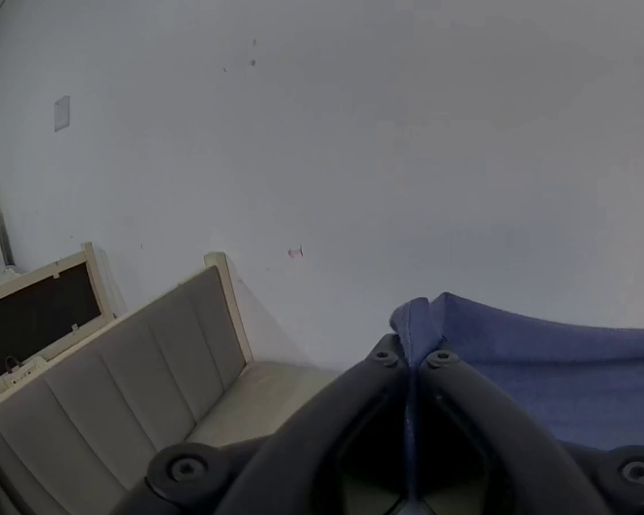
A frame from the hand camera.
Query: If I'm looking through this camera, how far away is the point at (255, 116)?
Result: The depth is 845 mm.
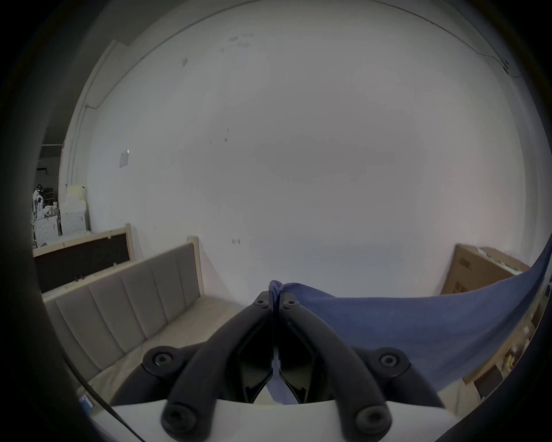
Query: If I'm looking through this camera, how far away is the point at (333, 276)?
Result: The depth is 737 mm.
